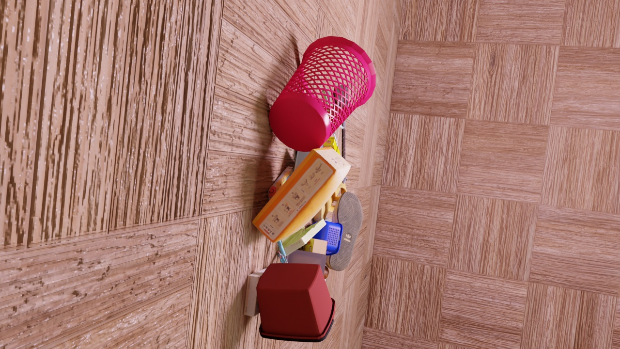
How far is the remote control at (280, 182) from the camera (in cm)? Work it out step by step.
Edges: (293, 166), (268, 195)
Real size across the view: about 8.5 cm
Apparent size = sqrt((293 - 268)^2 + (195 - 166)^2) = 38 px
Focal length: about 440 px
Depth = focal length * real size / apparent size = 440 * 8.5 / 38 = 98.4 cm
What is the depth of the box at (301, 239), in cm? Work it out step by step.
Edges: (284, 248), (326, 222)
Real size across the view: about 12.6 cm
Apparent size = sqrt((326 - 284)^2 + (248 - 222)^2) = 49 px
Depth = focal length * real size / apparent size = 440 * 12.6 / 49 = 113.1 cm
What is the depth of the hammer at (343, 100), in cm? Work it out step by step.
Edges: (344, 86), (342, 182)
Real size across the view: about 29.9 cm
Apparent size = sqrt((344 - 342)^2 + (182 - 86)^2) = 96 px
Depth = focal length * real size / apparent size = 440 * 29.9 / 96 = 137.0 cm
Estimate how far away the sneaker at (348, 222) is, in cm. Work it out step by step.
Edges: (354, 193), (338, 271)
Real size across the view: about 24.2 cm
Apparent size = sqrt((354 - 338)^2 + (271 - 193)^2) = 80 px
Depth = focal length * real size / apparent size = 440 * 24.2 / 80 = 133.1 cm
